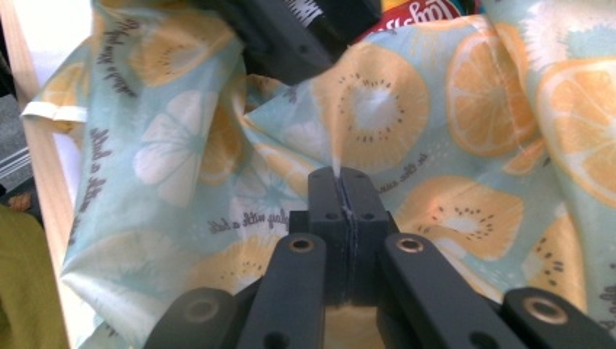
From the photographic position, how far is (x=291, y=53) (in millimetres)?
99

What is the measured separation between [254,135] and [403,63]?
6.1 cm

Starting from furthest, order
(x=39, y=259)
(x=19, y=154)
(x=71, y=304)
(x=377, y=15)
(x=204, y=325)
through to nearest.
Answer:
(x=19, y=154), (x=39, y=259), (x=71, y=304), (x=377, y=15), (x=204, y=325)

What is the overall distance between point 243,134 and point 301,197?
3.4 cm

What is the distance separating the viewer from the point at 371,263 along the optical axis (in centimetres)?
7.9

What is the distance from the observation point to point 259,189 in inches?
4.79

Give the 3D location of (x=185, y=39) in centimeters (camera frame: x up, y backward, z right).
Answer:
(5.3, -12.4, -4.8)

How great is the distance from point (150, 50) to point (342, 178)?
9.2 cm

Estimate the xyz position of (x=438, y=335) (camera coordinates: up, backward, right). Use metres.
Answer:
(-0.024, -0.047, 0.020)

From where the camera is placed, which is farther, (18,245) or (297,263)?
(18,245)

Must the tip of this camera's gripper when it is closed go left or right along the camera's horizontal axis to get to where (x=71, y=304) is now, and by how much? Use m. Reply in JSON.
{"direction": "left", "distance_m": 0.129}

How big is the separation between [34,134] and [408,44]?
0.927ft

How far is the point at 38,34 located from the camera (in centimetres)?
30.1

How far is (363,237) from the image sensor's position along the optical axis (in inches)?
3.06

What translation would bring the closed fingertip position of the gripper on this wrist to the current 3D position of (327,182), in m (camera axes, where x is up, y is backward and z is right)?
(0.004, 0.017, -0.003)

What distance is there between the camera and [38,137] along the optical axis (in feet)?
0.793

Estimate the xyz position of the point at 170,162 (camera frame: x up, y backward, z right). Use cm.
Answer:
(0.4, -9.5, -4.1)

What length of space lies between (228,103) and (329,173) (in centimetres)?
5.5

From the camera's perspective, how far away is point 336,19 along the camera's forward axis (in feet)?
0.410

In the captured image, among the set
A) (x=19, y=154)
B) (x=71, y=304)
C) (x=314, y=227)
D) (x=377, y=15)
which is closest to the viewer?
(x=314, y=227)

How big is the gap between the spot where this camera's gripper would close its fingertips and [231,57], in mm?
64

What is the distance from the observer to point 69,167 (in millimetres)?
205

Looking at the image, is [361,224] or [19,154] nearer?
[361,224]

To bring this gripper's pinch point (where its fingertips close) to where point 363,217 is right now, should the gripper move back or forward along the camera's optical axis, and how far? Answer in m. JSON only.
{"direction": "back", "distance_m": 0.033}

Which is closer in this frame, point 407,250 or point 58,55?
point 407,250

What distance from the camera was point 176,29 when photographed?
124mm

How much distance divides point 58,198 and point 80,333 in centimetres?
9.9
